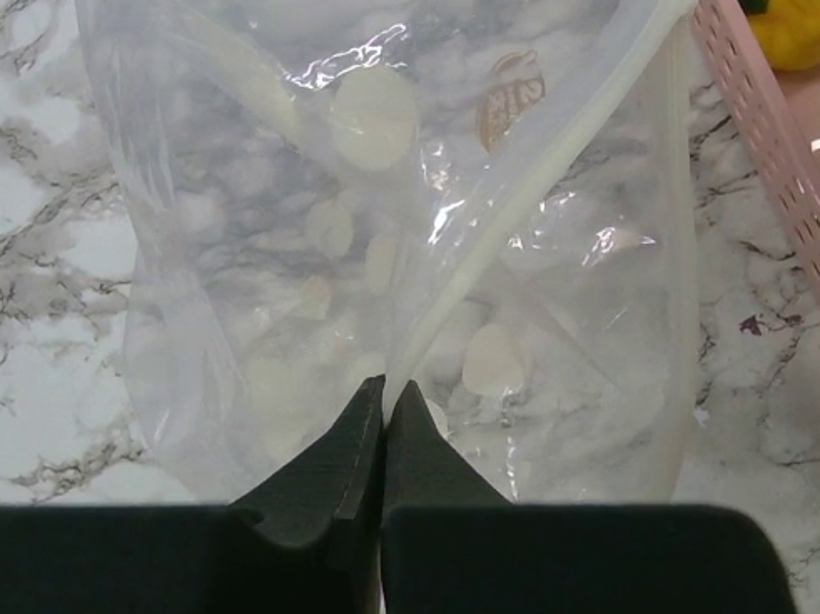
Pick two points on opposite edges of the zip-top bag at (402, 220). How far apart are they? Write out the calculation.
True span ≈ 30.9 cm
Endpoints: (134, 228), (691, 213)
Apparent span = √((691 − 134)² + (228 − 213)²) = 557 px
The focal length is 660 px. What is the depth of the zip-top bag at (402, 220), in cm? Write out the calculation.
Depth = focal length × true span ÷ apparent span = 660 × 30.9 ÷ 557 = 36.6 cm
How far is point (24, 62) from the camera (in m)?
0.43
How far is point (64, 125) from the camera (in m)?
0.41
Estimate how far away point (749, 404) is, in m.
0.29
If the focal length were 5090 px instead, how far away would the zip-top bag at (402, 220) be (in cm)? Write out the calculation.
Depth = focal length × true span ÷ apparent span = 5090 × 30.9 ÷ 557 = 282.4 cm
